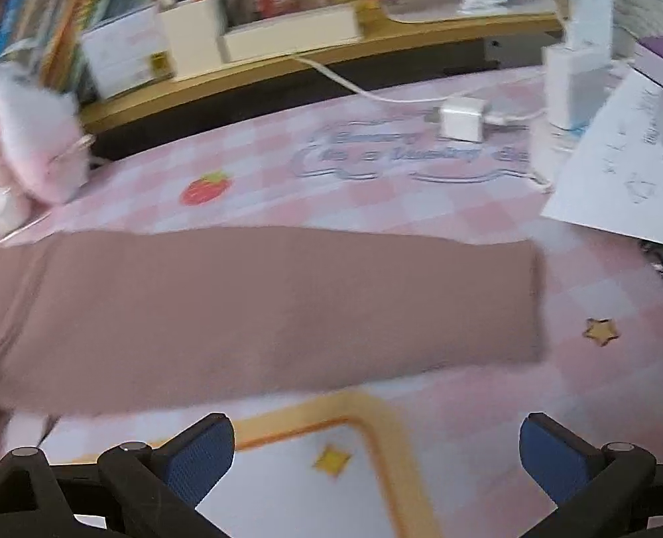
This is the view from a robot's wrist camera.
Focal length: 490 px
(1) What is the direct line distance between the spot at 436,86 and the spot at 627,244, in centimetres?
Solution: Roughly 23.7 centimetres
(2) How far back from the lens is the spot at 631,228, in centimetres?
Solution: Roughly 17.2 centimetres
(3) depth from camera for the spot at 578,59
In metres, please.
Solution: Roughly 0.229 metres
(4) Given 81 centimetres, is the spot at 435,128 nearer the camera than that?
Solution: Yes
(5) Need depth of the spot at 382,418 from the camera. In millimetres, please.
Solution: Roughly 180 millimetres
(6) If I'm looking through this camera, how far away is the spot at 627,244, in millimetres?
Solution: Roughly 221 millimetres
